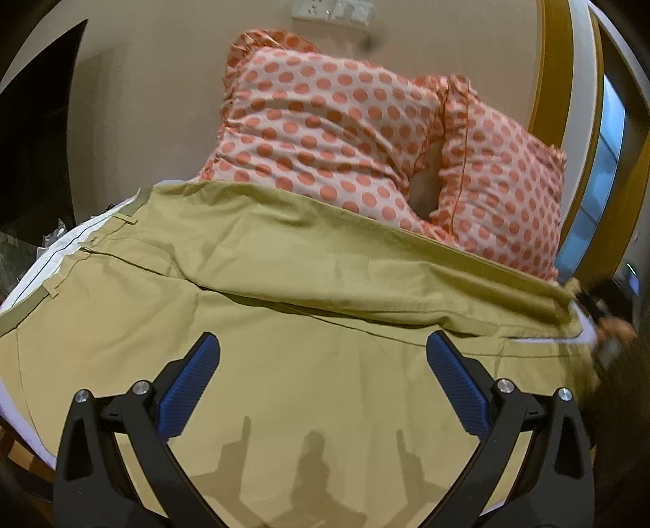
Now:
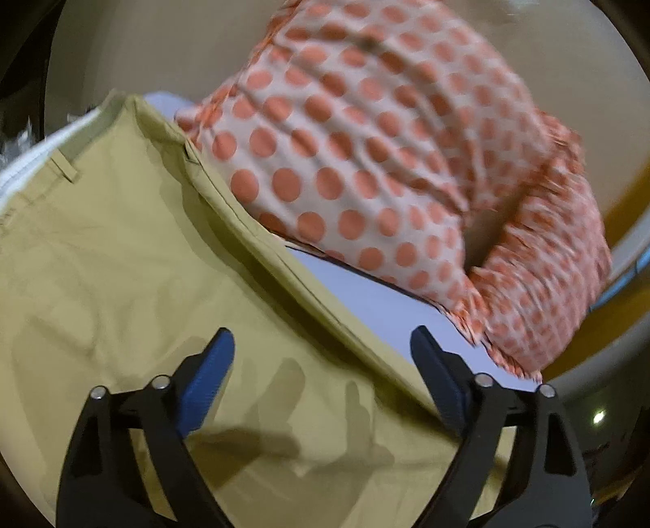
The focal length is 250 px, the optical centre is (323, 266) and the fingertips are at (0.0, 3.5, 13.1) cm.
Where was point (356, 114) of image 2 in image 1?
[287, 144]
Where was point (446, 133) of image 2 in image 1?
[346, 131]
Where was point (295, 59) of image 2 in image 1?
[243, 128]
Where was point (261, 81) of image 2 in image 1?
[229, 147]
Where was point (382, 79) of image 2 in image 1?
[295, 119]
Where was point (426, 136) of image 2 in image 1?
[335, 139]
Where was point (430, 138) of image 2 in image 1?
[338, 138]
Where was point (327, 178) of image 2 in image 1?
[282, 182]
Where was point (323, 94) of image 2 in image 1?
[265, 141]
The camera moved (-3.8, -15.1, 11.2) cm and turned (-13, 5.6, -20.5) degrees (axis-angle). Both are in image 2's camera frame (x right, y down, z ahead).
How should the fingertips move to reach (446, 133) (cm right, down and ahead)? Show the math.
Same point in image 1: (346, 131)
Lens distortion: large, but it mostly cancels out here
Without the rotation = (346, 131) rotated by (13, -5.6, 20.5) degrees = (387, 66)
Shift in y = 66 - 133 = -67 px
Pixels from centre = 66 - 266 = -200 px
Depth = (focal length * move down - pixels from centre * move ahead) / shift = (250 * (-15.1) - (-200) * 11.2) / (-67) = (-3775 - (-2240)) / (-67) = -1535 / (-67) = 22.9 cm
Right of the camera: about 13.9 cm
Down from the camera: about -15.1 cm
Offset = (right, down, depth) - fingertips = (13.9, -15.1, 22.9) - (0.0, 3.5, 13.1) = (13.9, -18.6, 9.8) cm
Between the fingers? no
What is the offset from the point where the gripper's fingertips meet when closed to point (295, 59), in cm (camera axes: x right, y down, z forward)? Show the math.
Same point in image 1: (243, 128)
Lens distortion: too large to triangulate
Estimated depth: about 18.9 cm
Right of the camera: about -3.0 cm
Down from the camera: about -21.3 cm
Offset = (right, down, depth) - fingertips = (-3.0, -21.3, 18.9) - (0.0, 3.5, 13.1) = (-3.0, -24.8, 5.8) cm
Between the fingers? no
